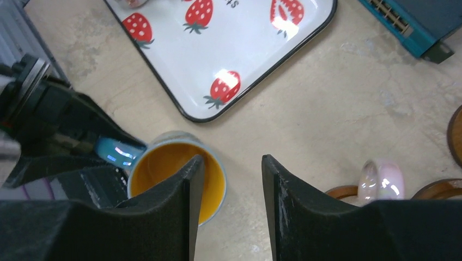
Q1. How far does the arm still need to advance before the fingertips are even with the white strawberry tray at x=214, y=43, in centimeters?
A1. 25

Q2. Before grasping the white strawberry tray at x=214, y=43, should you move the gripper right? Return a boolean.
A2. False

